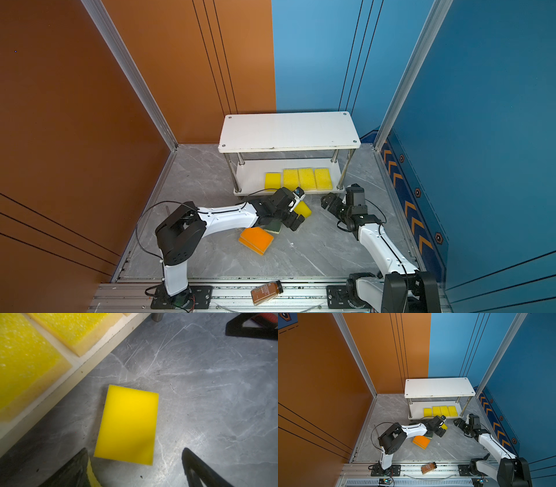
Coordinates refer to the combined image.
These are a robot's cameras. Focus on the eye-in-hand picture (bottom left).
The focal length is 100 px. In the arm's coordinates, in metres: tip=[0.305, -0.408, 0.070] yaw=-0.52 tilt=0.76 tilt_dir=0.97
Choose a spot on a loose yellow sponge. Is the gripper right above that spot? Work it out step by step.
Loose yellow sponge: pixel (127, 424)
Going straight down, the gripper lands at: (133, 449)
Error right in the image ≈ -0.006 m
Error up in the image ≈ 0.027 m
Image right, in the arm's axes = (cos(yaw), sin(yaw)) = (cos(-0.52), sin(-0.52)) = (0.868, -0.497)
Image up, in the arm's axes = (-sin(yaw), cos(yaw)) = (0.497, 0.868)
Move = error right × image right + error up × image up = -0.006 × (0.868, -0.497) + 0.027 × (0.497, 0.868) = (0.008, 0.026) m
Goal = tip + move = (0.305, -0.408) + (0.008, 0.026) = (0.313, -0.382) m
Distance to move = √(0.008² + 0.026²) = 0.027 m
Lined up (within 0.02 m)? 0.027 ≥ 0.02, so no
